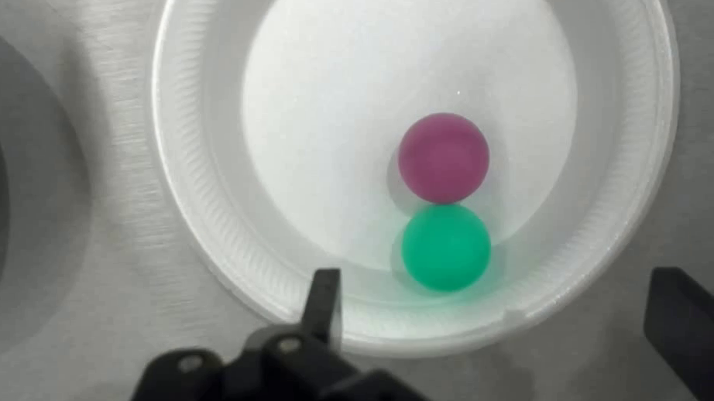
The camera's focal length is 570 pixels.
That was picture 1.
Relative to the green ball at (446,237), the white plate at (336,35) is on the left in the image.
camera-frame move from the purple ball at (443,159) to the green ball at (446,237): 0.3 centimeters right, 3.2 centimeters down and 1.6 centimeters forward
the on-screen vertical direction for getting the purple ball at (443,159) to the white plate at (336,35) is up
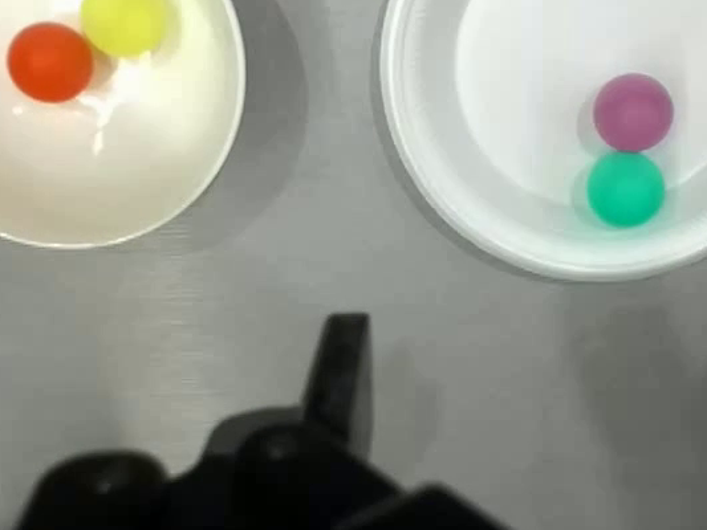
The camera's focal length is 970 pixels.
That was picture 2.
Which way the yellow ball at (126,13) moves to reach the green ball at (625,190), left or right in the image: right.
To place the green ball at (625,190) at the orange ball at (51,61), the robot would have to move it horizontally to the left in the image.
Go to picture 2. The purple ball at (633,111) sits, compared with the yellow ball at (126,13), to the right in the photo.
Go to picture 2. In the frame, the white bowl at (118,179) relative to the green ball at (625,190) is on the left.
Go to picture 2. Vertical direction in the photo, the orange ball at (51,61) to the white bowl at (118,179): down.
